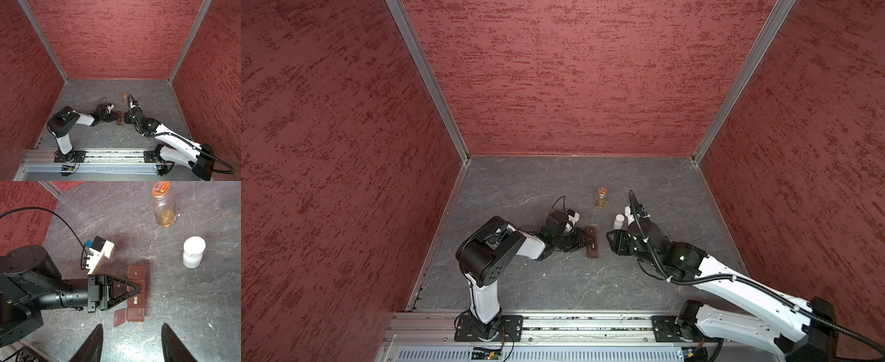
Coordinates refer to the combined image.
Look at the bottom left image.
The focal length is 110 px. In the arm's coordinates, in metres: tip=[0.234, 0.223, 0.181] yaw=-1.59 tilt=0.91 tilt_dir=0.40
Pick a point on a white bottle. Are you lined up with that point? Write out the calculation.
White bottle: pixel (193, 253)
Where the gripper would land if lowered vertically: (165, 317)
Gap right in the picture: about 0.068 m
Gap up in the picture: about 0.098 m
Picture right, in the arm's axes = (cos(yaw), sin(yaw)) = (cos(-1.59), sin(-1.59)) = (-0.019, -1.000)
Picture up, in the arm's axes = (-sin(yaw), cos(yaw)) = (1.000, -0.019)
Move = gap right * picture right + gap up * picture up = 0.068 * (-0.019, -1.000) + 0.098 * (1.000, -0.019) = (0.097, -0.070) m
Goal = tip + move = (0.234, 0.223) + (0.097, -0.070) = (0.331, 0.153) m
Length of the move = sqrt(0.097^2 + (-0.070)^2) = 0.120 m
Lined up (within 0.02 m)? 0.120 >= 0.02, so no
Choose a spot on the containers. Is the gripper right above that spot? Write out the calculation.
Containers: pixel (135, 302)
Where the gripper would land if lowered vertically: (165, 317)
Gap right in the picture: about -0.054 m
Gap up in the picture: about 0.031 m
Picture right, in the arm's axes = (cos(yaw), sin(yaw)) = (cos(-1.59), sin(-1.59)) = (-0.019, -1.000)
Picture up, in the arm's axes = (-sin(yaw), cos(yaw)) = (1.000, -0.019)
Move = gap right * picture right + gap up * picture up = -0.054 * (-0.019, -1.000) + 0.031 * (1.000, -0.019) = (0.032, 0.053) m
Goal = tip + move = (0.234, 0.223) + (0.032, 0.053) = (0.266, 0.276) m
Length of the move = sqrt(0.032^2 + 0.053^2) = 0.062 m
Lined up (within 0.02 m)? 0.062 >= 0.02, so no
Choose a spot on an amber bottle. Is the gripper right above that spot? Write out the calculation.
Amber bottle: pixel (164, 203)
Where the gripper would land if lowered vertically: (165, 317)
Gap right in the picture: about 0.033 m
Gap up in the picture: about 0.211 m
Picture right, in the arm's axes = (cos(yaw), sin(yaw)) = (cos(-1.59), sin(-1.59)) = (-0.019, -1.000)
Picture up, in the arm's axes = (-sin(yaw), cos(yaw)) = (1.000, -0.019)
Move = gap right * picture right + gap up * picture up = 0.033 * (-0.019, -1.000) + 0.211 * (1.000, -0.019) = (0.210, -0.037) m
Goal = tip + move = (0.234, 0.223) + (0.210, -0.037) = (0.444, 0.186) m
Length of the move = sqrt(0.210^2 + (-0.037)^2) = 0.213 m
Lined up (within 0.02 m)? 0.213 >= 0.02, so no
